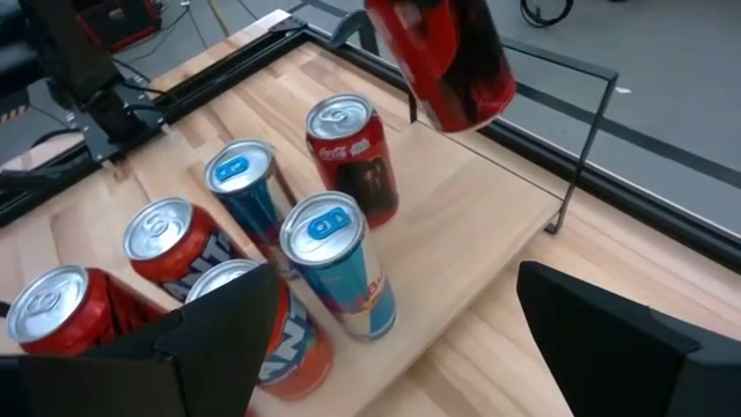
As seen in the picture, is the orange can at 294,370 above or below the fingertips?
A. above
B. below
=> B. below
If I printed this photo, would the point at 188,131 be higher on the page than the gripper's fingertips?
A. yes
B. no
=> A. yes
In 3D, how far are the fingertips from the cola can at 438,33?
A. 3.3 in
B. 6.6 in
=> B. 6.6 in
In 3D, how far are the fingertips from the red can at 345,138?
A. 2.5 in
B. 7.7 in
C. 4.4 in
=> B. 7.7 in
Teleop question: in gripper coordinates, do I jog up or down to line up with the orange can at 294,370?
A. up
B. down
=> B. down
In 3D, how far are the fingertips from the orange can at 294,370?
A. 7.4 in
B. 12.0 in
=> A. 7.4 in
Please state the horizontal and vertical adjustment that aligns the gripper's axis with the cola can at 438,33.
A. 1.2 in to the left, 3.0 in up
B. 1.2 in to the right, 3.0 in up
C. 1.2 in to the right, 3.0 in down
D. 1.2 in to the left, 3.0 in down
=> B. 1.2 in to the right, 3.0 in up
